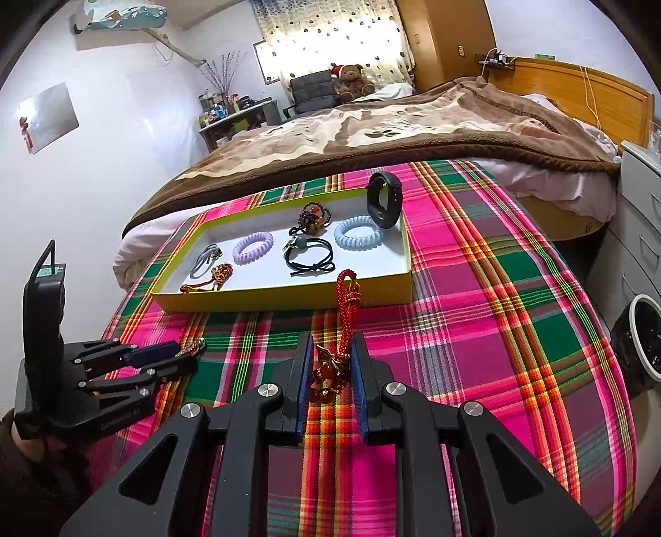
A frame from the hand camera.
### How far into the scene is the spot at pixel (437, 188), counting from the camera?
Around 0.299 metres.

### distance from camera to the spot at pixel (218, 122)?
Around 1.986 metres.

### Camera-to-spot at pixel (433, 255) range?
Around 0.219 metres.

